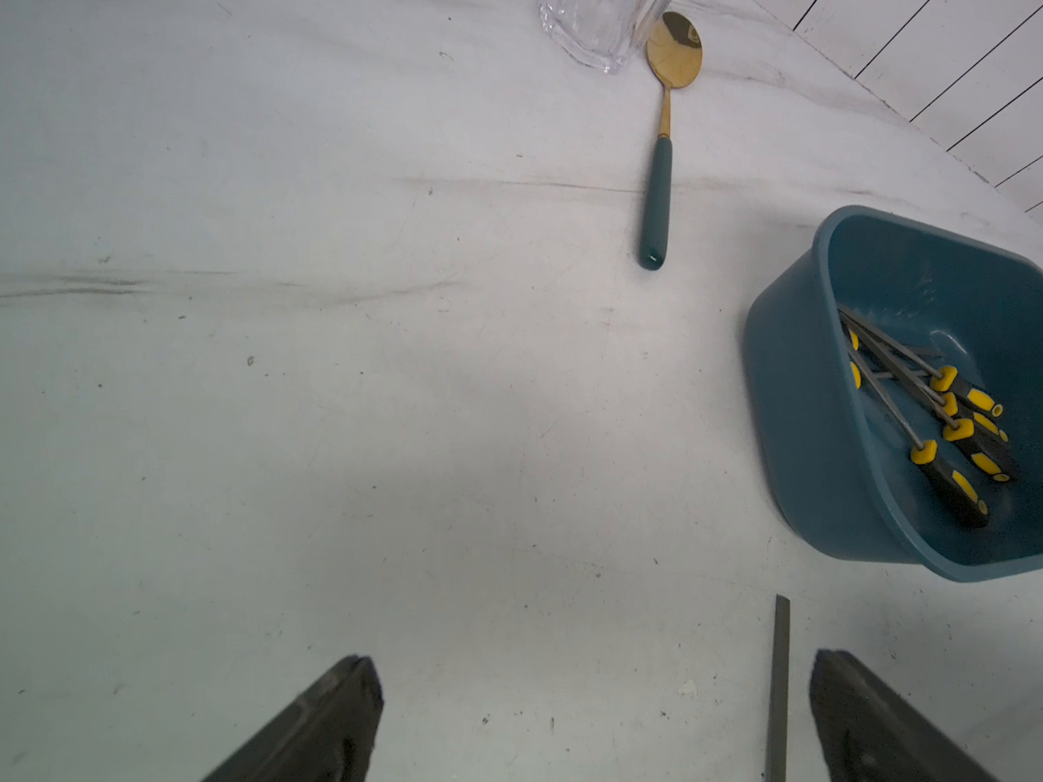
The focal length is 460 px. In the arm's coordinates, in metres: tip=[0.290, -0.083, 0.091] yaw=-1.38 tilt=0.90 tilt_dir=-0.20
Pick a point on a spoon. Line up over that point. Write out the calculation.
Spoon: at (675, 52)
Going straight down, the gripper lands at: (483, 637)
Offset right in the image ≈ 0.091 m
Offset up in the image ≈ 0.307 m
Image right, in the arm's axes = (cos(yaw), sin(yaw)) = (cos(-1.38), sin(-1.38)) = (0.190, -0.982)
Image up, in the arm's axes = (-sin(yaw), cos(yaw)) = (0.982, 0.190)
Move = offset right · image right + offset up · image up = 0.091 · (0.190, -0.982) + 0.307 · (0.982, 0.190) = (0.319, -0.031) m
Target = tip + move = (0.290, -0.083) + (0.319, -0.031) = (0.609, -0.114) m
Length of the move = √(0.319² + (-0.031)²) = 0.321 m
Lined up before the move (within 0.02 m)? 0.321 ≥ 0.02, so no
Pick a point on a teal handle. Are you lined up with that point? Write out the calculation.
Teal handle: at (651, 254)
Going straight down, the gripper lands at: (483, 637)
Offset right in the image ≈ 0.071 m
Offset up in the image ≈ 0.166 m
Image right, in the arm's axes = (cos(yaw), sin(yaw)) = (cos(-1.38), sin(-1.38)) = (0.190, -0.982)
Image up, in the arm's axes = (-sin(yaw), cos(yaw)) = (0.982, 0.190)
Move = offset right · image right + offset up · image up = 0.071 · (0.190, -0.982) + 0.166 · (0.982, 0.190) = (0.177, -0.038) m
Target = tip + move = (0.290, -0.083) + (0.177, -0.038) = (0.467, -0.121) m
Length of the move = √(0.177² + (-0.038)²) = 0.181 m
Lined up (within 0.02 m)? 0.181 ≥ 0.02, so no
